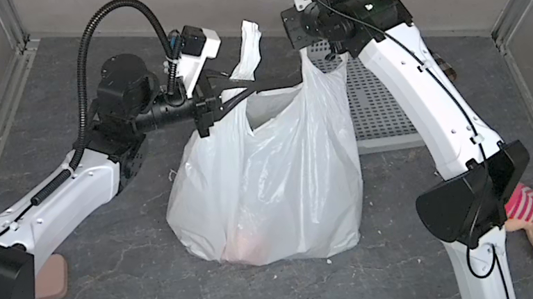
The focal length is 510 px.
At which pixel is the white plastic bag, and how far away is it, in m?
(273, 176), 0.820 m
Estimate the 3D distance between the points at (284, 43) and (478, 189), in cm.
36.1
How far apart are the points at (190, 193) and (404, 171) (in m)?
0.46
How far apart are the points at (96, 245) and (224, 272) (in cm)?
23.5
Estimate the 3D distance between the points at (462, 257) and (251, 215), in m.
0.32
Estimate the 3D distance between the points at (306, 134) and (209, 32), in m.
0.27
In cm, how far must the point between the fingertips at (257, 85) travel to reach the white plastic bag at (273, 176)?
17.1
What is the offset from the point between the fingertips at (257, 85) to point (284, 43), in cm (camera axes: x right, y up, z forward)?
4.4, 6.5, 5.0
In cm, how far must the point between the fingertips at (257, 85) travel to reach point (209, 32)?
11.5
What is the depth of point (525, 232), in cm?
89.8
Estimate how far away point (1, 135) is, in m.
1.08
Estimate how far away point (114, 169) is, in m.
0.60
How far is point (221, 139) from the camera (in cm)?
76.2
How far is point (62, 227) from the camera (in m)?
0.52
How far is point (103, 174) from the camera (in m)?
0.59
